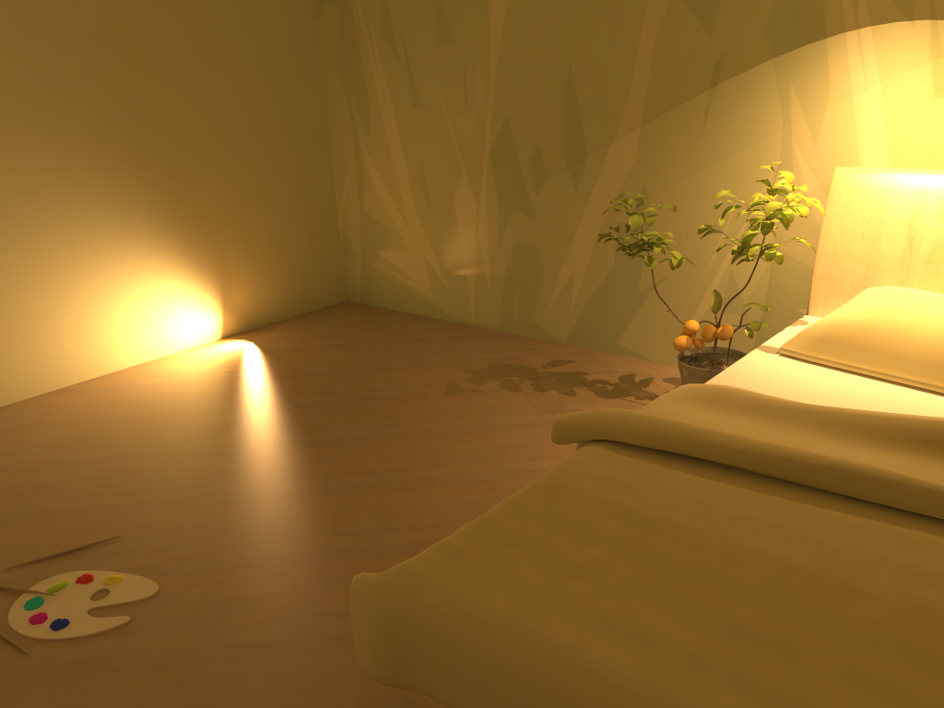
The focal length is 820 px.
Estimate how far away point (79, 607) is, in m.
2.161
